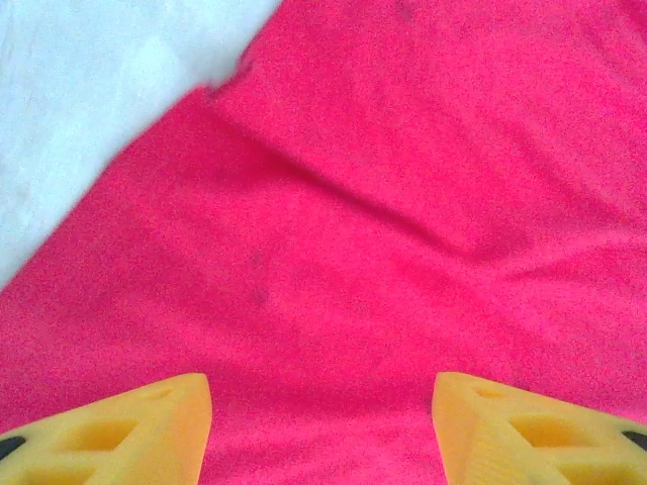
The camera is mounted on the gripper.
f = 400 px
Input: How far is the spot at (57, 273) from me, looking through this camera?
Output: 0.151 metres
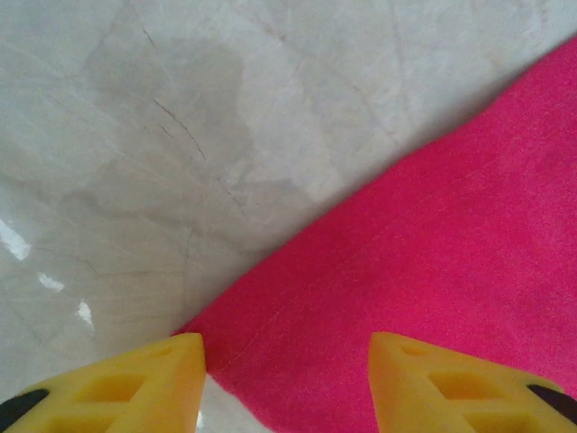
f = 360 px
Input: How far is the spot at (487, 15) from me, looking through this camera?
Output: 0.092 metres
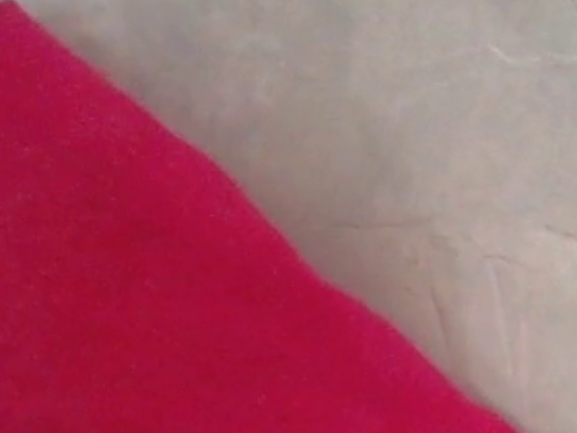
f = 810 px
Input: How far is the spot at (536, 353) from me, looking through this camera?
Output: 0.130 metres
